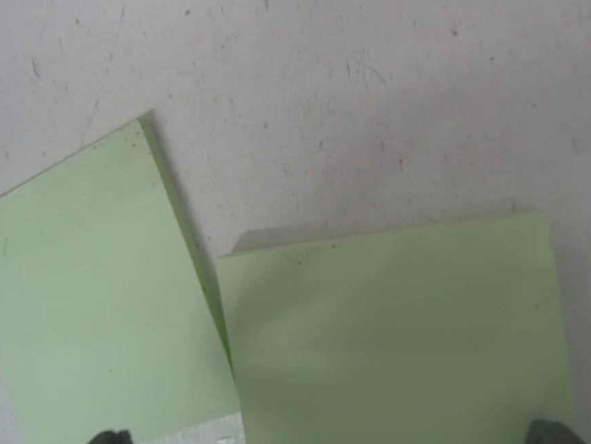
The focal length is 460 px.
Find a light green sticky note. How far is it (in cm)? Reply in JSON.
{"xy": [399, 342], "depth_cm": 10.0}
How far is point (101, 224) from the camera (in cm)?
12.6
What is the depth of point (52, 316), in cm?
13.4
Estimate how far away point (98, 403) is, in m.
0.131
